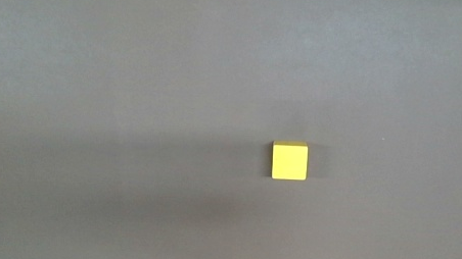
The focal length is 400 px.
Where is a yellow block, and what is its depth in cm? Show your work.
Pixel: (290, 154)
Edge pixels: (289, 178), (290, 142)
Apparent size = √((290 - 289)² + (178 - 142)²) = 36 px
Actual size ≈ 5.3 cm
Distance from the camera = focal length × actual size / apparent size = 400 × 5.3 / 36 = 58.9 cm
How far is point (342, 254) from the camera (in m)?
0.643
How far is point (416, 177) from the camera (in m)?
0.612
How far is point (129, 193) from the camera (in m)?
0.631
